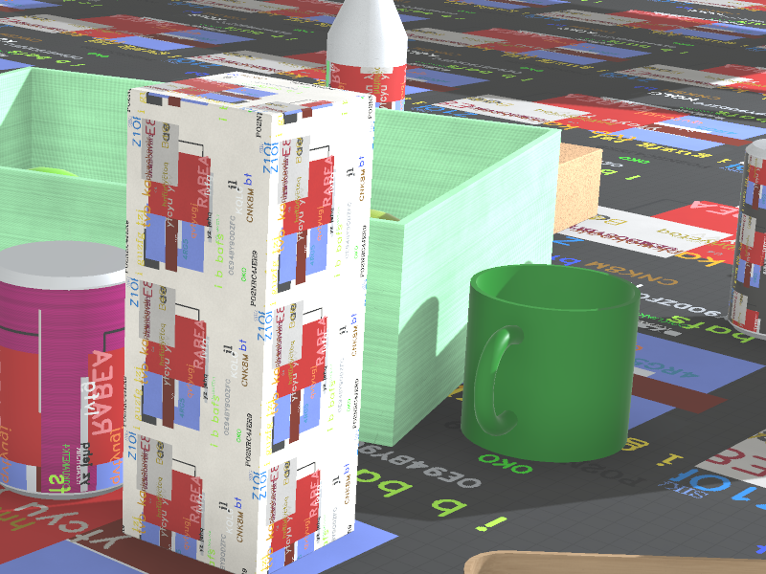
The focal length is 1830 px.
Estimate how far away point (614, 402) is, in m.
0.954
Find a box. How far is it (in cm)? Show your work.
Location: (244, 316)
Edges: (126, 317), (363, 329)
Apparent span = √((363 - 126)² + (329 - 317)²) = 237 px
Actual span ≈ 10.5 cm
Distance from the camera = focal length · actual span / apparent span = 1830 · 10.5 / 237 = 81.1 cm
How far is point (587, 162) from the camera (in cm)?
145.0
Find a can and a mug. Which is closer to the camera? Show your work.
Can: at (61, 368), depth ≈ 84.7 cm
Mug: at (550, 362), depth ≈ 93.5 cm
Compare the depths: 84.7 < 93.5
Closer: can
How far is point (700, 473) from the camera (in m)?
0.945
